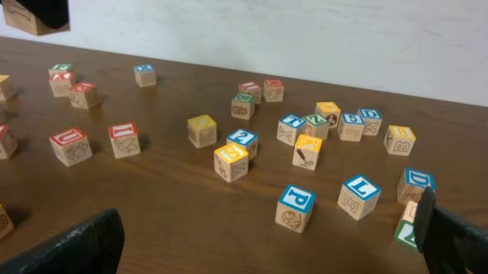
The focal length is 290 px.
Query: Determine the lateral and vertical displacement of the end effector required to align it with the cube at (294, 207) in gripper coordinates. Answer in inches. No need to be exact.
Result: right by 1 in, down by 4 in
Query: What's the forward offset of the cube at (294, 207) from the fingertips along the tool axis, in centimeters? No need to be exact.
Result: ~15 cm
